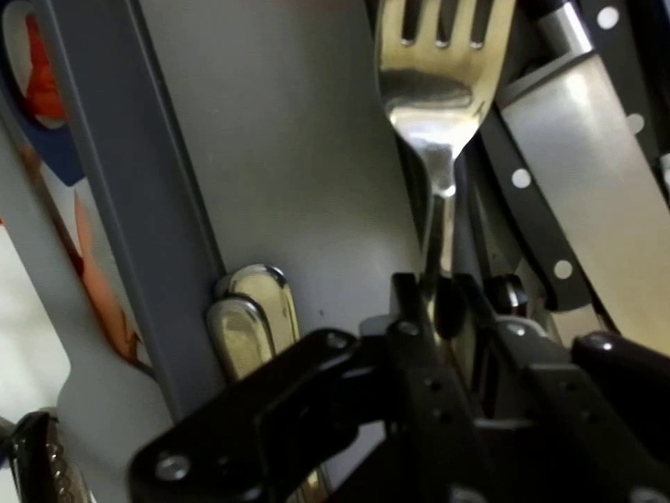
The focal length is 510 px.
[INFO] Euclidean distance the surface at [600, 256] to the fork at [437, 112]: 9.0 cm
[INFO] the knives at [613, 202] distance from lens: 19.0 cm
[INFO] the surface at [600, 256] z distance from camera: 19.4 cm
